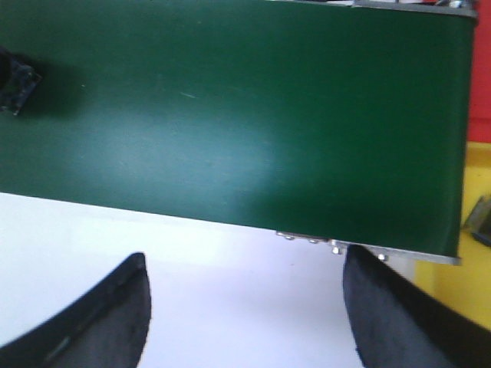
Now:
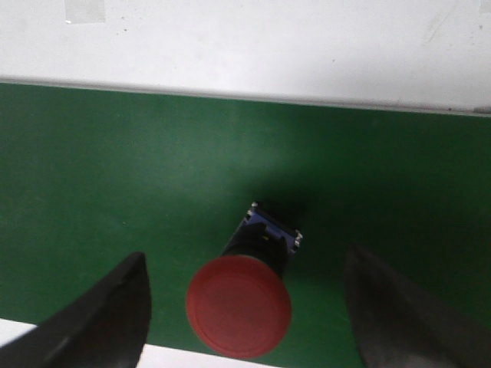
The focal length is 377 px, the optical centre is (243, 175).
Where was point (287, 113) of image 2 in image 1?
out of view
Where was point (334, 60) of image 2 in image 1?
out of view
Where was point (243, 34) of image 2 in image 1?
out of view
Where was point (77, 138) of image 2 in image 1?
out of view
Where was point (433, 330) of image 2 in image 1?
on the gripper
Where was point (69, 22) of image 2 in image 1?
out of view
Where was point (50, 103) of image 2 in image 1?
out of view
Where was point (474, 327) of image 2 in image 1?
on the gripper
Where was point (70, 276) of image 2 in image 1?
out of view
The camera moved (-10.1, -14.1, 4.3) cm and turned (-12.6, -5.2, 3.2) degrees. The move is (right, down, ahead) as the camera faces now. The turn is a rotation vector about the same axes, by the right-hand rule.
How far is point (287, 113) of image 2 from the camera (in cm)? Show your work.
Same point in image 1: out of view, so can't triangulate
Estimated depth ≈ 19.0 cm
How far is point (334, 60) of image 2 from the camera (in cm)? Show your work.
Same point in image 1: out of view, so can't triangulate
Estimated depth ≈ 24.1 cm
